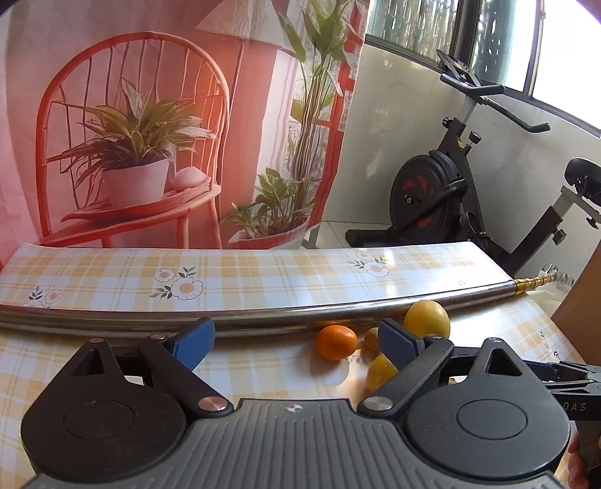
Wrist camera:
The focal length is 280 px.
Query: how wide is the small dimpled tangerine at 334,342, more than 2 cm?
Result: Yes
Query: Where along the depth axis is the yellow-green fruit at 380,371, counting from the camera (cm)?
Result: Maybe 21.8 cm.
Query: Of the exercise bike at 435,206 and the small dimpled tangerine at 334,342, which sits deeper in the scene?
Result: The exercise bike sits farther back.
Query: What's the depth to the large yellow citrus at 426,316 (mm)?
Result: Estimated at 259 mm.
